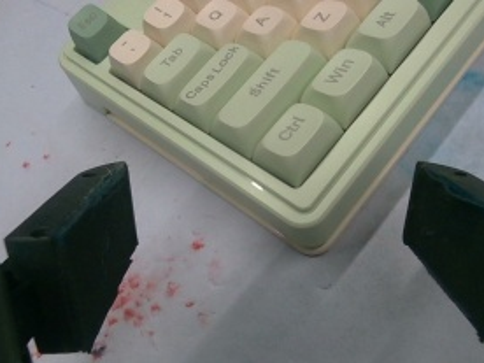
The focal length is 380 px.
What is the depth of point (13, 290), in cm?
6.9
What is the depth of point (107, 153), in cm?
17.2
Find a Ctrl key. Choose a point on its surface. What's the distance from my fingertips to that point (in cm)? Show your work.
Where the fingertips would meet: pixel (268, 194), depth ≈ 10.8 cm
Ctrl key: pixel (293, 148), depth ≈ 10.6 cm
Ahead = object depth - fingertip depth = 10.6 - 10.8 = -0.2 cm
Right of the fingertips ≈ 0.7 cm
Down from the fingertips ≈ -1.3 cm
Total distance = √(ahead² + right² + down²) = √((-0.2)² + 0.7² + (-1.3)²) = 1.5 cm
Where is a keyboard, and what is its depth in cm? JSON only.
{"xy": [279, 92], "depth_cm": 11.6}
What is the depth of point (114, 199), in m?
0.091
